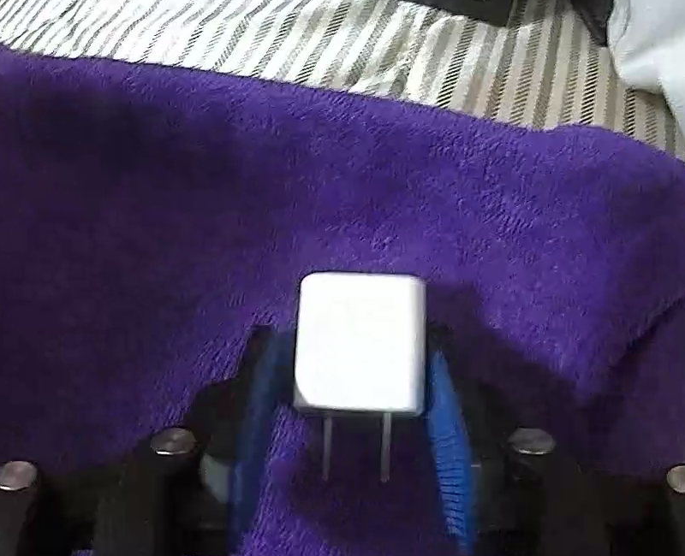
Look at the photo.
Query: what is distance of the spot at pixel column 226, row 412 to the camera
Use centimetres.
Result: about 8.5 centimetres
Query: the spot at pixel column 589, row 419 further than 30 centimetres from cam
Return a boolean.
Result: false
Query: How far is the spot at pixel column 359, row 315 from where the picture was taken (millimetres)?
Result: about 107 millimetres
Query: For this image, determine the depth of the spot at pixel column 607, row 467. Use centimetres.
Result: about 10.0 centimetres
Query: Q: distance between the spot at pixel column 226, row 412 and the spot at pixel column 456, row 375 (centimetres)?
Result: about 4.2 centimetres
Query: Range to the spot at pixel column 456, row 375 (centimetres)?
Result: about 9.7 centimetres
